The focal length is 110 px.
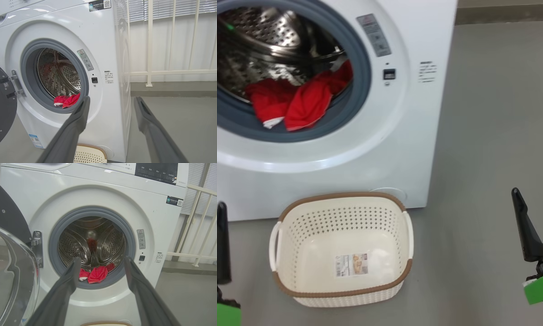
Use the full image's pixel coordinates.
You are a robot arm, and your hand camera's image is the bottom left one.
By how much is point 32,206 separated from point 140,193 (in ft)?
1.090

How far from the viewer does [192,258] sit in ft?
5.251

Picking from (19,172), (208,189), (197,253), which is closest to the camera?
(19,172)

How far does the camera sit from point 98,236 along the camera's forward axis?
71.0cm

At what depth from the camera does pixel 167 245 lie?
1.424ft

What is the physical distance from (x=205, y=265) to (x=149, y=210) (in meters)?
1.739

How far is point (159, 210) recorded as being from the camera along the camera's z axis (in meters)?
0.382

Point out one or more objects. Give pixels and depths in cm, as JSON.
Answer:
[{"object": "drum", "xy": [102, 259], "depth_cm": 75.0}]

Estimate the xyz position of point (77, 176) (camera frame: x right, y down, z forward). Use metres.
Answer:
(-0.089, -0.197, 0.305)

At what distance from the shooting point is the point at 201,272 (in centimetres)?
141.8

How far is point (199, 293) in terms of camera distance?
41.25 inches

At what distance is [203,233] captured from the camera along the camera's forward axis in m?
1.416

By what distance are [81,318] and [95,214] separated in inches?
17.21

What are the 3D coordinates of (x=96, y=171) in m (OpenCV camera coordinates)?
(-0.034, -0.211, 0.311)

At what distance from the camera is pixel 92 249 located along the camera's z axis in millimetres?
749

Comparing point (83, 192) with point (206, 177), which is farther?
point (206, 177)

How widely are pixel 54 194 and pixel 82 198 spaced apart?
8.4cm

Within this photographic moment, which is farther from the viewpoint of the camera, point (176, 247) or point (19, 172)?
point (176, 247)
